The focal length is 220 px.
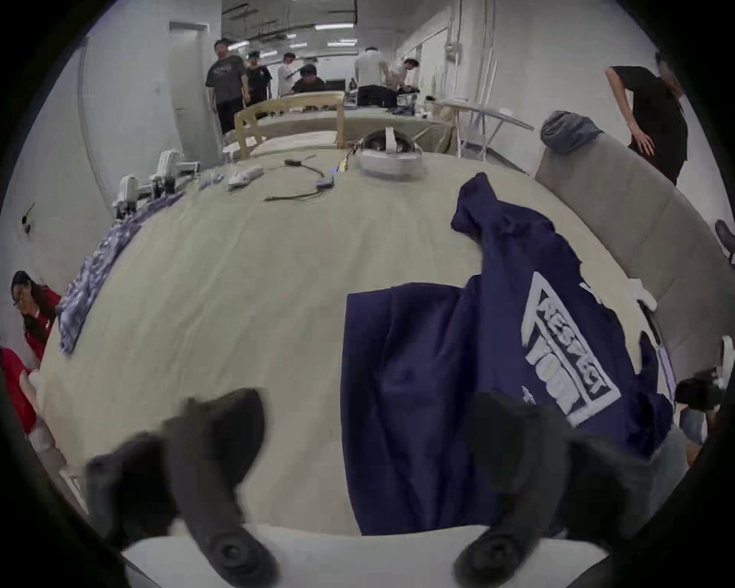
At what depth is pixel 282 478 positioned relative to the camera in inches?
5.57

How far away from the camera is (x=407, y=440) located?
15.6cm

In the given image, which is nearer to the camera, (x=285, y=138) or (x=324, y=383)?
(x=324, y=383)

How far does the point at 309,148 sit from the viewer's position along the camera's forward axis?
85.8 cm

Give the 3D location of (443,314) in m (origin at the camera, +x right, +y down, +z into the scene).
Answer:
(0.085, 0.022, 0.233)

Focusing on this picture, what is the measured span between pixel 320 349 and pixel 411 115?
2.22 meters

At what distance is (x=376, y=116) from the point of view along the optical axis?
1.37m

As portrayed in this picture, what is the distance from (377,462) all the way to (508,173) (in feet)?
3.38

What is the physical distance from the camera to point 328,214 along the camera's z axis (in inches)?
15.47

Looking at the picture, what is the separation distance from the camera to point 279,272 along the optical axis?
296 mm

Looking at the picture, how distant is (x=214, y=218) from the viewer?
1.320 ft

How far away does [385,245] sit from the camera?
1.108 ft

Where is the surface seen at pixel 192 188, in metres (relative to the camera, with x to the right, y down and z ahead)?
(-0.637, -0.389, 0.562)

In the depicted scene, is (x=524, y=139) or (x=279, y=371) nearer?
(x=279, y=371)

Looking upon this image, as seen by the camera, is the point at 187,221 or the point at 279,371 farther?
the point at 187,221

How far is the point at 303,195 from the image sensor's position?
1.470ft

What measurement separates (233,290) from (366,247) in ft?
0.69

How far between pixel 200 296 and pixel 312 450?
0.27m

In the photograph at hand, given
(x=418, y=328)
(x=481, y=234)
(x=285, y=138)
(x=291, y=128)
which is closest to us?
(x=418, y=328)

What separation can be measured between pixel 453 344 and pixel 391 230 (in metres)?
0.23

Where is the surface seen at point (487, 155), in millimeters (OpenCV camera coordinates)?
(1902, -2218, 2660)

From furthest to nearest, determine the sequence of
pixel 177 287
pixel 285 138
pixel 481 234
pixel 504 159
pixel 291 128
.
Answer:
pixel 504 159, pixel 291 128, pixel 285 138, pixel 481 234, pixel 177 287

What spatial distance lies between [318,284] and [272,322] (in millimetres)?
79
